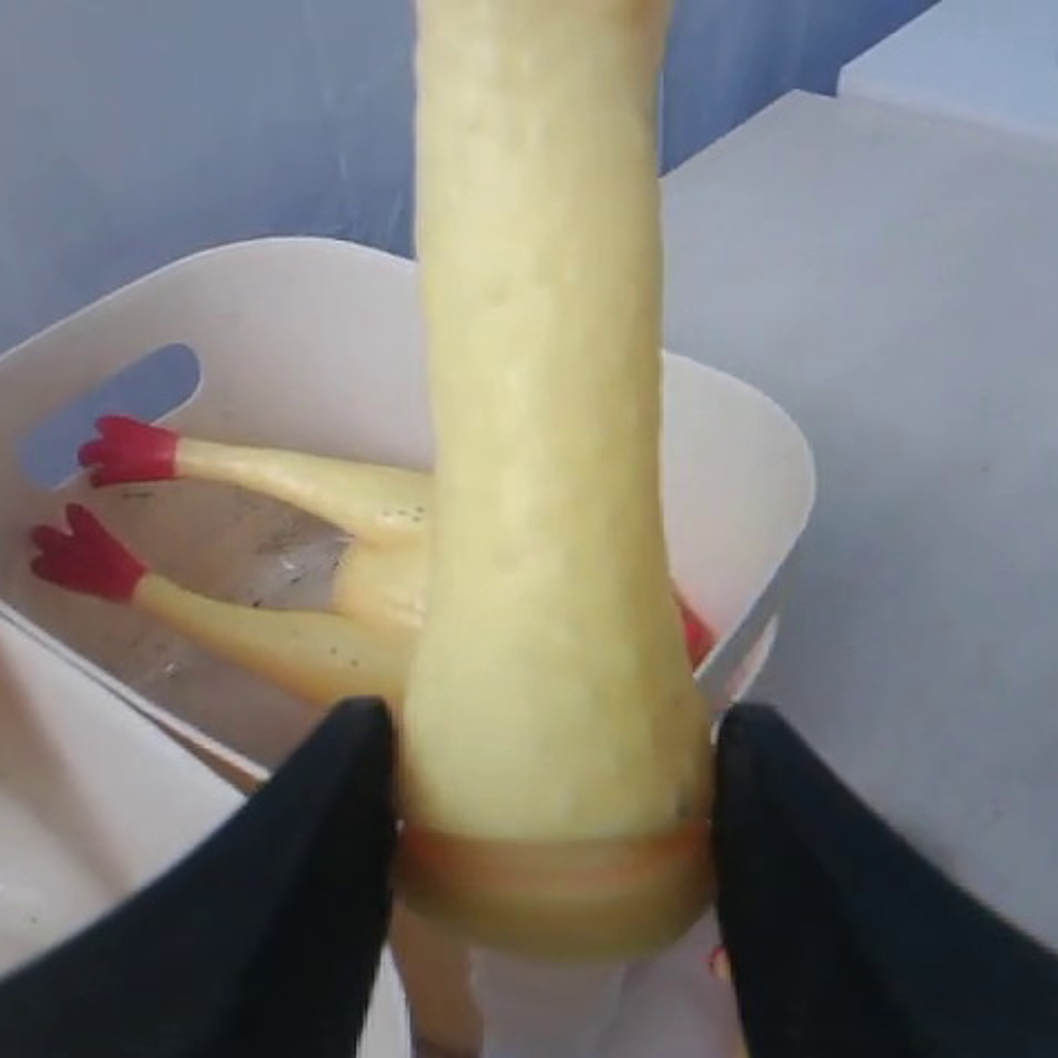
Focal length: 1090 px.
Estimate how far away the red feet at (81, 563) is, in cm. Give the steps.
Actual span ~ 2.2 cm
Edge pixels: (60, 586), (109, 534)
Span in the image = sqrt((109 - 60)**2 + (586 - 534)**2) = 71 px
Distance from the camera = focal length * actual span / span in the image = 1090 * 2.2 / 71 = 33.8 cm
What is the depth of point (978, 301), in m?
0.613
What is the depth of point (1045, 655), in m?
0.426
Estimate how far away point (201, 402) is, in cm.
41.3
